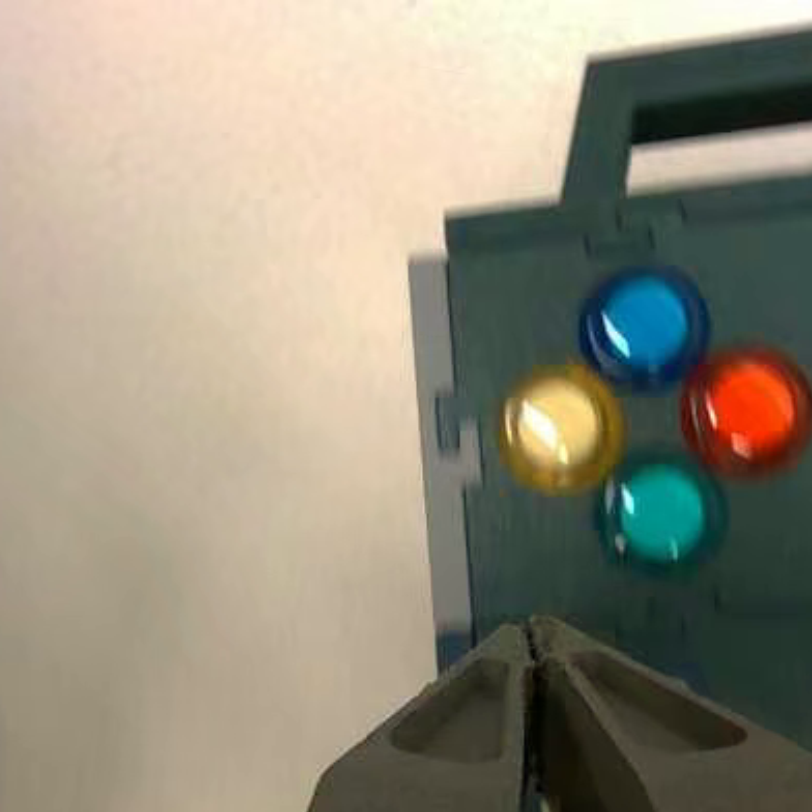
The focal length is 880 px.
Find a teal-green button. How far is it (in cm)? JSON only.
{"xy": [661, 516], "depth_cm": 21.9}
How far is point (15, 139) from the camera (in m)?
0.347
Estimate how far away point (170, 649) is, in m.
0.331
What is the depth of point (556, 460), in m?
0.225
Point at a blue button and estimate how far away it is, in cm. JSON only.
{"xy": [643, 324], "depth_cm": 22.1}
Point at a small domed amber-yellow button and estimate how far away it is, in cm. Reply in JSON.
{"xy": [560, 429], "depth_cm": 22.4}
